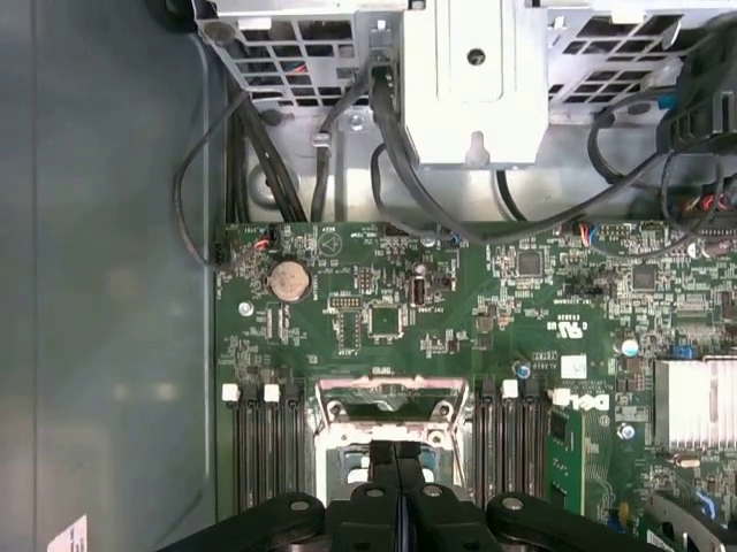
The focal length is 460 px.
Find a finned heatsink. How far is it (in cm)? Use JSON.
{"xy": [698, 403], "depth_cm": 22.1}
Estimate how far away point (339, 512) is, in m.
0.105
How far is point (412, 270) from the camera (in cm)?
23.4
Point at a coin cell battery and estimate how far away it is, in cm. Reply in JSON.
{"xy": [288, 280], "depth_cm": 23.1}
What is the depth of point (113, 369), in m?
0.151
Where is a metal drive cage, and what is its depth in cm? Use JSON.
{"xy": [473, 70], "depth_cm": 15.2}
